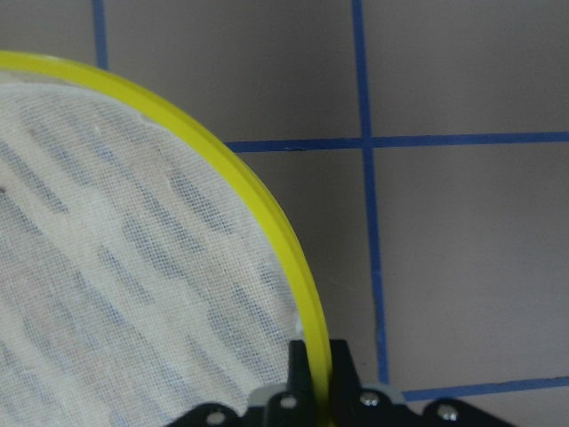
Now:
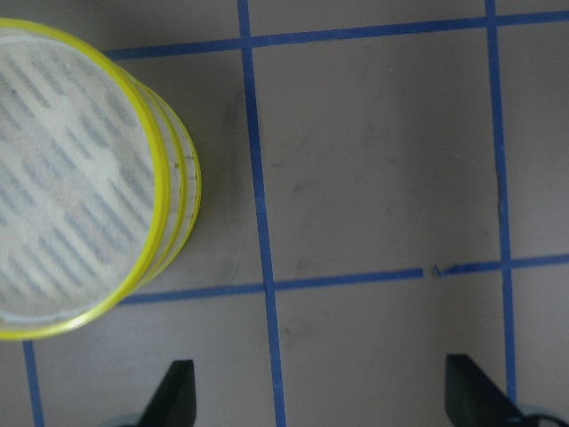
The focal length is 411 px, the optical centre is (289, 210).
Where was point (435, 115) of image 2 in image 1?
[308, 237]
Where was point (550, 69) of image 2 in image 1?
[428, 193]
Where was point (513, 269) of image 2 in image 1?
hidden
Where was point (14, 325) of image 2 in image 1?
out of view
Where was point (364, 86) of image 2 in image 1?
hidden
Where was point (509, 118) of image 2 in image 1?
[387, 242]
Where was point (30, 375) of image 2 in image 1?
out of view
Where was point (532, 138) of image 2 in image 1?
[411, 263]
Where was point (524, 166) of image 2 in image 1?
[402, 293]
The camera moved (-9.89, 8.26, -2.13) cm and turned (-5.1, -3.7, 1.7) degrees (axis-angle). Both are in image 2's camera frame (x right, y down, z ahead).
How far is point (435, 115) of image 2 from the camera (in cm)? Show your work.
Match in image 1: (308, 237)
Lens distortion: small
With the camera's turn undone = (308, 237) rotated by (5.1, 3.7, -1.7) degrees = (335, 199)
Parallax in x = 335 − 435 = -100 px
Pixels from centre = 335 − 289 = 46 px
Depth = (focal length × move right − pixels from centre × move ahead) / parallax = (411 × (-9.89) − 46 × (-2.13)) / (-100) = (-4064.79 − (-97.98)) / (-100) = -3966.81 / (-100) = 39.7 cm
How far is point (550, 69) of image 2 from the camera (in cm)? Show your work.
Match in image 1: (428, 193)
Lens distortion: small
With the camera's turn undone = (428, 193) rotated by (5.1, 3.7, -1.7) degrees = (458, 151)
Parallax in x = 458 − 550 = -92 px
Pixels from centre = 458 − 289 = 169 px
Depth = (focal length × move right − pixels from centre × move ahead) / parallax = (411 × (-9.89) − 169 × (-2.13)) / (-92) = (-4064.79 − (-359.97)) / (-92) = -3704.82 / (-92) = 40.3 cm
